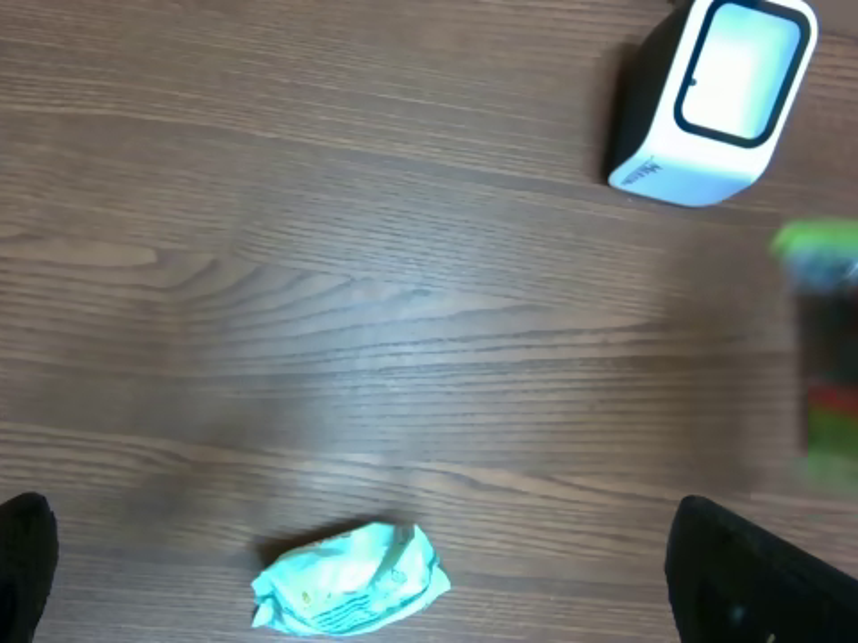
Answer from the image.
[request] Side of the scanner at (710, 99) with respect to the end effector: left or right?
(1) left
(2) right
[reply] 2
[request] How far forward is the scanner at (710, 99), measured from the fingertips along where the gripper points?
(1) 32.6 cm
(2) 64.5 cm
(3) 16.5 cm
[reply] 1
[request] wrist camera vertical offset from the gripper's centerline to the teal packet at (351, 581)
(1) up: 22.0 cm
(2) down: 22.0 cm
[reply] 2
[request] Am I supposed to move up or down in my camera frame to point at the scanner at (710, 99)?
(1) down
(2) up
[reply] 2
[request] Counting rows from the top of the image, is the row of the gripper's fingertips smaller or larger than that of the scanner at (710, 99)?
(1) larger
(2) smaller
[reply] 1
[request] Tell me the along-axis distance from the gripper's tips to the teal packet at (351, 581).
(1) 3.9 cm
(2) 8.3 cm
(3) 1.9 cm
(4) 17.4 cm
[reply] 4
